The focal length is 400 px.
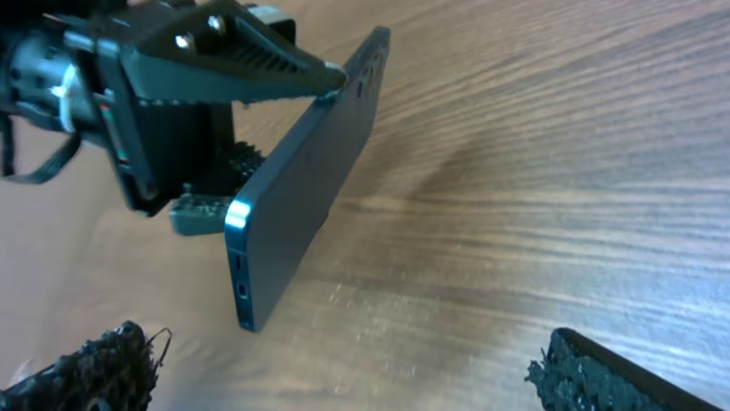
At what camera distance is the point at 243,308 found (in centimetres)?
14.8

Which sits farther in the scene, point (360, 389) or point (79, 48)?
point (360, 389)

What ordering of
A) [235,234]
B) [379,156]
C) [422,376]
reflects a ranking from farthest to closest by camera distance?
[379,156] > [422,376] > [235,234]

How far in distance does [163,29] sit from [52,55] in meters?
0.073

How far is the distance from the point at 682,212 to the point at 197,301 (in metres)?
0.459

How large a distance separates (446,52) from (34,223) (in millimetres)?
792

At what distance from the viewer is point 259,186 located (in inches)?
5.02

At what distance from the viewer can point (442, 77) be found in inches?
14.47

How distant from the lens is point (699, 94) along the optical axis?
237 millimetres

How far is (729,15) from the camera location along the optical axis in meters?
0.244

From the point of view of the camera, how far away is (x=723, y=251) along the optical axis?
8.05 inches

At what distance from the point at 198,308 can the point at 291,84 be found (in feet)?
1.272

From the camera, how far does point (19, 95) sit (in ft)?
0.613

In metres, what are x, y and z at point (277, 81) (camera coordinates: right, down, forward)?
(-0.033, -0.047, 0.151)

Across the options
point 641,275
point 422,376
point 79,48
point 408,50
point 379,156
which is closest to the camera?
point 79,48

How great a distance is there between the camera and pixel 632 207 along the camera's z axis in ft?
0.773

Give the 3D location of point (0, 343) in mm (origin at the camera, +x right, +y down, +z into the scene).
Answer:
(-648, 245, 692)

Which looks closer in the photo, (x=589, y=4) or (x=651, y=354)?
(x=651, y=354)

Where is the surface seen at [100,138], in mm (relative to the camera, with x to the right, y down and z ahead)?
(-119, -30, 176)

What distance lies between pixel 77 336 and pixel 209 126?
2.085 ft

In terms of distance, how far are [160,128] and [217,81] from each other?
0.050 meters

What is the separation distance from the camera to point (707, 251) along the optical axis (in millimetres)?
208

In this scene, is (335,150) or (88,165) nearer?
(335,150)
